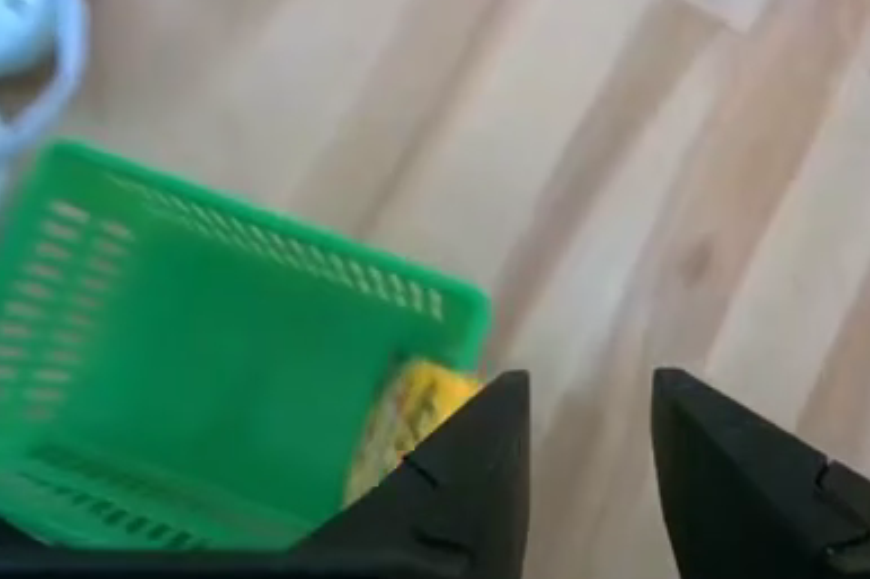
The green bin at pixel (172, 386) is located 219 mm from the end effector's fingertips.
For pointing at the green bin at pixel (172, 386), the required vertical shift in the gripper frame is down.
